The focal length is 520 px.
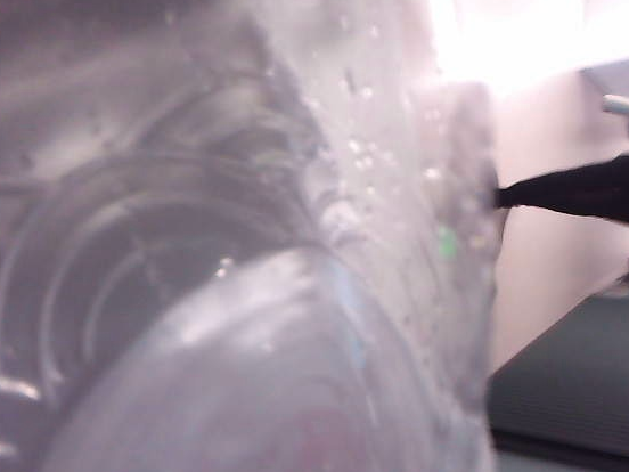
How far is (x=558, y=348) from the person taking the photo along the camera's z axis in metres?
2.866

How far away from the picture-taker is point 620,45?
4041 mm

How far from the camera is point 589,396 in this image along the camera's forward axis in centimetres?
214.0

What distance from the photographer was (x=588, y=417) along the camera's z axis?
1.935 m

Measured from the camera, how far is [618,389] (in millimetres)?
2183

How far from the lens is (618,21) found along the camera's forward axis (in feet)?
13.363

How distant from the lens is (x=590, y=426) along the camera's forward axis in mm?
1855
